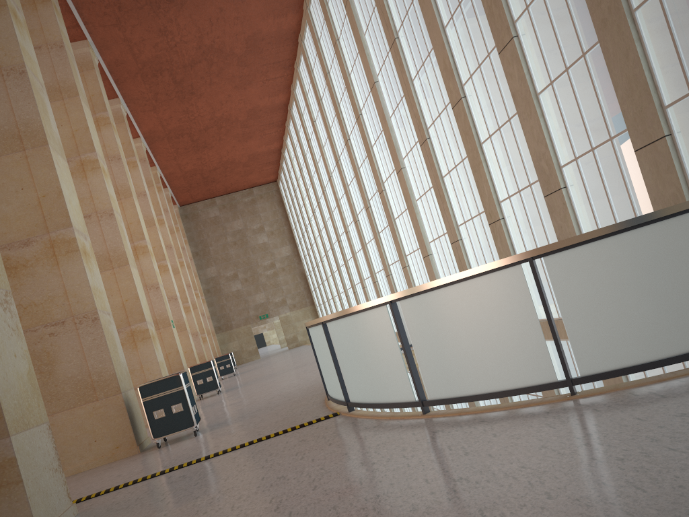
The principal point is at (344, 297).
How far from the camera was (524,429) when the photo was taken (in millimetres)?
6189

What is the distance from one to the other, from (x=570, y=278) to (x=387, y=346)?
292 centimetres

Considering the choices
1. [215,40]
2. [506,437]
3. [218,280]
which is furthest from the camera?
[218,280]

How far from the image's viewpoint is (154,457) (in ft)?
41.2

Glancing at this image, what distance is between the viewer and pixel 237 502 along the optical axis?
22.2ft

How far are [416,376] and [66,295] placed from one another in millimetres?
9555

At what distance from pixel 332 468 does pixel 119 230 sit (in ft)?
53.5

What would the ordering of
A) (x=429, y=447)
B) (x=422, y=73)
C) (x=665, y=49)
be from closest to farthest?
(x=429, y=447) → (x=665, y=49) → (x=422, y=73)

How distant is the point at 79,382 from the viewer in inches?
550

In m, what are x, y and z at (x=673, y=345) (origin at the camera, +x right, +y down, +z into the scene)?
(3.56, 0.52, 6.45)

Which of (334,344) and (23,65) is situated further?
(23,65)

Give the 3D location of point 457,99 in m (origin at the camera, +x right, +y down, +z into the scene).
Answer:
(3.15, -5.51, 16.63)

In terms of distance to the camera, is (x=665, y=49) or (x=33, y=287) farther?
(x=33, y=287)

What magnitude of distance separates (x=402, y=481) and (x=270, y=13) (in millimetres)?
29540

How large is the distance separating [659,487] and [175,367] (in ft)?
82.6

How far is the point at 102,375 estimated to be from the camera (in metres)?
14.0

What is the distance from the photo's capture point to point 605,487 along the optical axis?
4.14 m

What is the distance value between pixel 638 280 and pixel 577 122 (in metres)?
6.64

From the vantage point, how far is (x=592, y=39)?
35.9ft

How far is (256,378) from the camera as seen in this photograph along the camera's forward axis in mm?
29270

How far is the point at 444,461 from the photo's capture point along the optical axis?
592 cm

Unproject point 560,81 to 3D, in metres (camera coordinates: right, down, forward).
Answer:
(4.43, -4.41, 12.19)

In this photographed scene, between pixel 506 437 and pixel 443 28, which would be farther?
pixel 443 28
